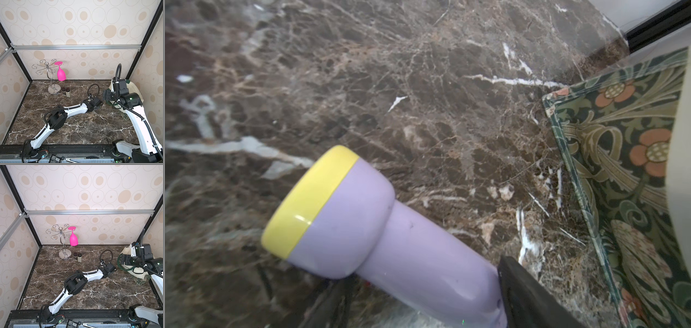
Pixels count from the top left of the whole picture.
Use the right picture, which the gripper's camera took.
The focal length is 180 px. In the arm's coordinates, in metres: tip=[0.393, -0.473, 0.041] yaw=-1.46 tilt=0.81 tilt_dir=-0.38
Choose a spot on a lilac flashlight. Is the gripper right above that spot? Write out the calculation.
Lilac flashlight: pixel (392, 241)
Going straight down, the gripper lands at: (425, 267)
Error right in the picture ≈ -0.023 m
Error up in the picture ≈ 0.016 m
Picture right, in the arm's axes = (cos(yaw), sin(yaw)) = (cos(-1.46), sin(-1.46)) = (0.111, -0.994)
Picture up, in the arm's axes = (-sin(yaw), cos(yaw)) = (0.994, 0.111)
Move = error right * picture right + error up * picture up = -0.023 * (0.111, -0.994) + 0.016 * (0.994, 0.111) = (0.013, 0.025) m
New position = tip + move = (0.393, -0.473) + (0.013, 0.025) = (0.406, -0.448) m
Distance to move = sqrt(0.013^2 + 0.025^2) = 0.028 m
Lined up (within 0.02 m)? 0.028 >= 0.02, so no
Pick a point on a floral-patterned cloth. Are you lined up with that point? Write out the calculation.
Floral-patterned cloth: pixel (620, 142)
Going straight down, the gripper lands at: (425, 267)
Error right in the picture ≈ 0.164 m
Error up in the picture ≈ 0.077 m
Picture right, in the arm's axes = (cos(yaw), sin(yaw)) = (cos(-1.46), sin(-1.46)) = (0.111, -0.994)
Picture up, in the arm's axes = (-sin(yaw), cos(yaw)) = (0.994, 0.111)
Move = error right * picture right + error up * picture up = 0.164 * (0.111, -0.994) + 0.077 * (0.994, 0.111) = (0.095, -0.154) m
New position = tip + move = (0.393, -0.473) + (0.095, -0.154) = (0.488, -0.627) m
Distance to move = sqrt(0.095^2 + (-0.154)^2) = 0.181 m
Lined up (within 0.02 m)? 0.181 >= 0.02, so no
